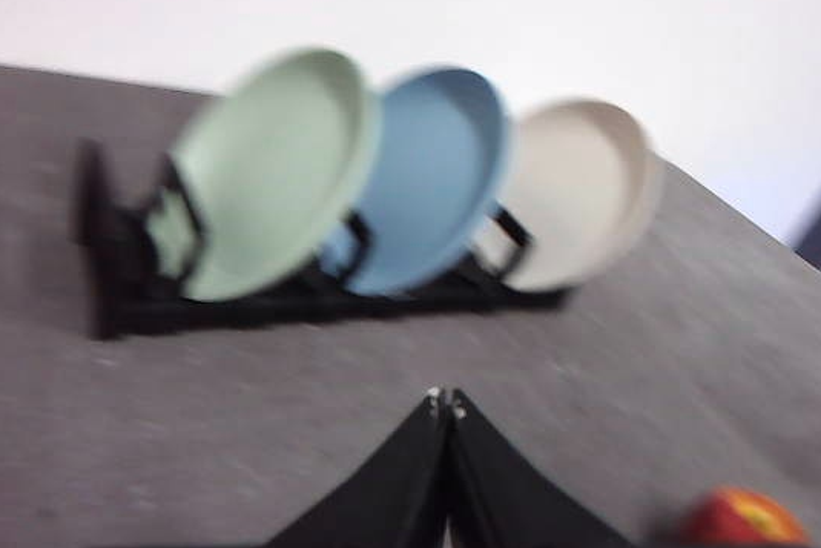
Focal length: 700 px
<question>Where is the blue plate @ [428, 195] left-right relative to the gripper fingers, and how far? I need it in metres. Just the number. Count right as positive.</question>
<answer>-0.013</answer>
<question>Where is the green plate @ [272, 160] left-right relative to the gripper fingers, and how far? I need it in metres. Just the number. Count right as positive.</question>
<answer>-0.129</answer>
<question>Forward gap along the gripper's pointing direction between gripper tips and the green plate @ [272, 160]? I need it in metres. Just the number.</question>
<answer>0.400</answer>
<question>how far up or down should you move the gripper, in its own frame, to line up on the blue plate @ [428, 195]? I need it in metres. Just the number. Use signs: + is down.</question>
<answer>0.063</answer>
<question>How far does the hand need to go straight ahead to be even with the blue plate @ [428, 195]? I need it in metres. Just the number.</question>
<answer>0.418</answer>
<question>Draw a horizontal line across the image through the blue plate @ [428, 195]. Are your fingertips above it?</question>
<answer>no</answer>
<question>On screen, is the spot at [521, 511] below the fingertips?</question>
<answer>yes</answer>
